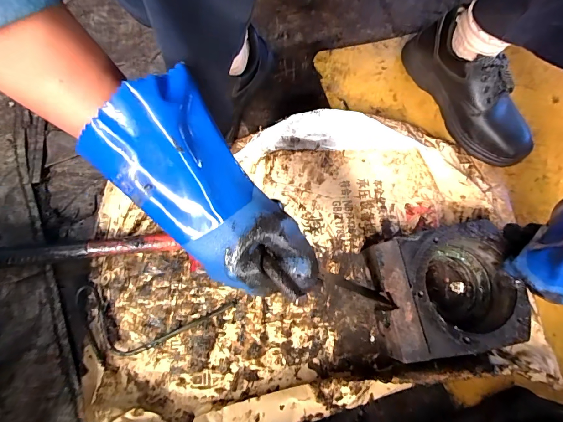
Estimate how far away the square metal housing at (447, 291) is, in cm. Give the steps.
Edges: (375, 318), (526, 290)
Physical size ~ 21.0 cm
Size in pixels = sqrt((526 - 375)**2 + (318 - 290)**2) = 154 px
Focal length ~ 330 px
Depth = focal length * physical size / size in pixels = 330 * 21.0 / 154 = 45.0 cm
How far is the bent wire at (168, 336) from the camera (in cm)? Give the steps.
Edges: (78, 289), (233, 306)
Physical size ~ 21.3 cm
Size in pixels = sqrt((233 - 78)**2 + (306 - 289)**2) = 156 px
Depth = focal length * physical size / size in pixels = 330 * 21.3 / 156 = 45.1 cm
